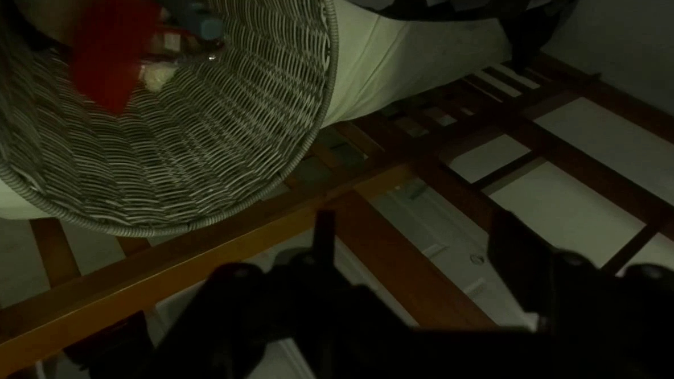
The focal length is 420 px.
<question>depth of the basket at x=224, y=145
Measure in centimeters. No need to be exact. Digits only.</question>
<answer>45</answer>
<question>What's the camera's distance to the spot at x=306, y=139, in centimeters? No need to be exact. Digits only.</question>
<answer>41</answer>
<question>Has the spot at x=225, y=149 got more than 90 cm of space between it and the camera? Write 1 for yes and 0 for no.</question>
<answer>0</answer>
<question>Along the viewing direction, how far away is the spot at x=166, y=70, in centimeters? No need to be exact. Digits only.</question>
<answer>48</answer>
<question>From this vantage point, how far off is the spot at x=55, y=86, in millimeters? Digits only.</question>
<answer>401</answer>
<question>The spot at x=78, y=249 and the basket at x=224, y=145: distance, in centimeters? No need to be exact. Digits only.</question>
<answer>33</answer>
